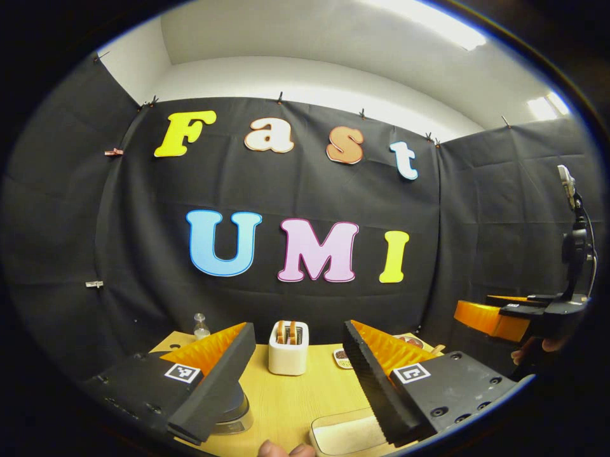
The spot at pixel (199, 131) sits 847 mm from the camera.
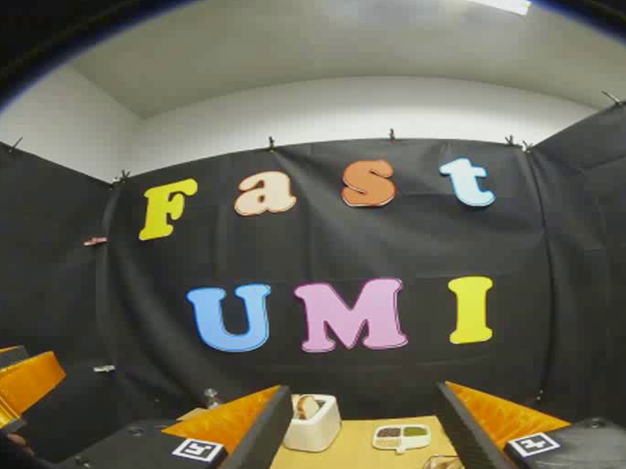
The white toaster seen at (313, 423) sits 551 mm from the camera.
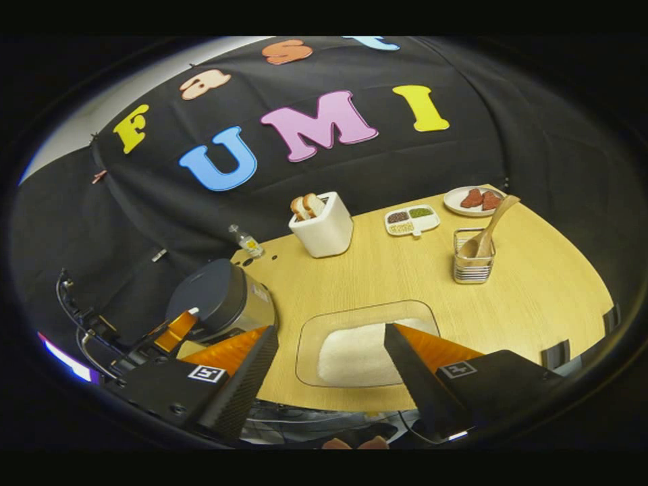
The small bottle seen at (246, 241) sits 797 mm from the camera.
